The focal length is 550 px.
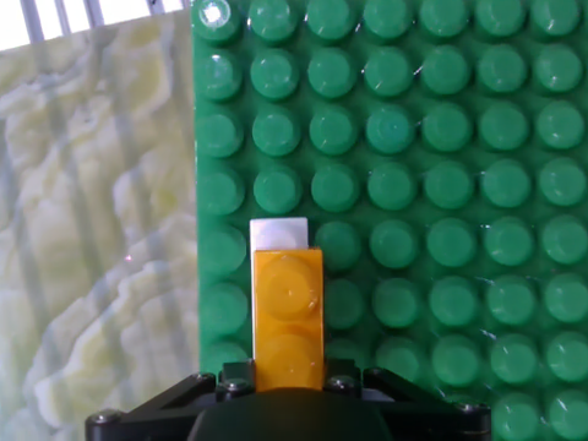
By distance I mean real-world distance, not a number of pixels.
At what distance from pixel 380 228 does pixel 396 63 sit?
0.091 m

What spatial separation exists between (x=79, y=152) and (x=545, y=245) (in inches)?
11.30

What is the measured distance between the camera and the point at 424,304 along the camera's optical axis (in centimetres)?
30.1

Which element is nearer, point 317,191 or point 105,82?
point 317,191

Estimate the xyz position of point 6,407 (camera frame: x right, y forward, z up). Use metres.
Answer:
(-0.180, 0.351, -0.117)

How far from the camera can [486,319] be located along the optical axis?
303 mm

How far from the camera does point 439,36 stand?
30.5cm

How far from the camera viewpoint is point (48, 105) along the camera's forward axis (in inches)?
14.04

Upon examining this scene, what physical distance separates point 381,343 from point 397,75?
5.76 inches

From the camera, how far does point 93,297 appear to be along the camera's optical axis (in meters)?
0.355

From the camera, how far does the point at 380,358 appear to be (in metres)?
0.296

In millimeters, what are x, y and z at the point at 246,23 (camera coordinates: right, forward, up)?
(-26, 301, 107)

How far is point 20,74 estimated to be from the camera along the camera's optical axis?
0.356 m

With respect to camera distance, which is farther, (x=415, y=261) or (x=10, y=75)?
(x=10, y=75)

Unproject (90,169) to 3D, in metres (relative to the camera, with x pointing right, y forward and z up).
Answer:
(-0.131, 0.357, 0.033)

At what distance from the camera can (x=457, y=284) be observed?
29.8cm

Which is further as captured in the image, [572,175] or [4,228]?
[4,228]

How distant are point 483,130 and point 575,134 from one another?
0.168ft

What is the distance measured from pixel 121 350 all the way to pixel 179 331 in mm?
38

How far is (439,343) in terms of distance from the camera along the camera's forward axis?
0.978 feet

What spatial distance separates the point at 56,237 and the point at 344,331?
0.193 m
